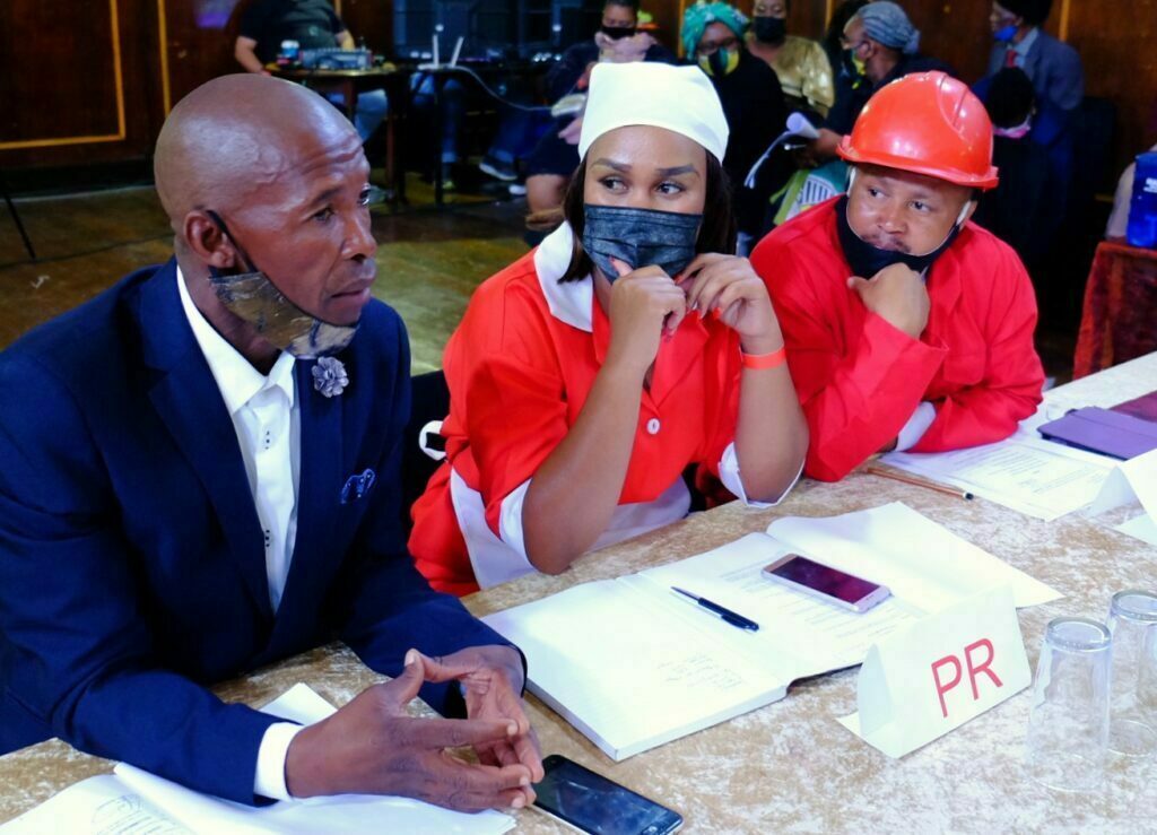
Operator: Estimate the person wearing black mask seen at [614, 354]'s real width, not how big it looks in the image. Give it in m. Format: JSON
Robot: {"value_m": 0.38}
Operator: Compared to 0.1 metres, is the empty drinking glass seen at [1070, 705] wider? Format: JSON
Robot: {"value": false}
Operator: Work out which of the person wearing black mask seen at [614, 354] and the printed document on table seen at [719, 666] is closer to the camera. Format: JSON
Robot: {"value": "printed document on table"}
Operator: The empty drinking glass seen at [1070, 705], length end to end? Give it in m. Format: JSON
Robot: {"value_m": 0.14}
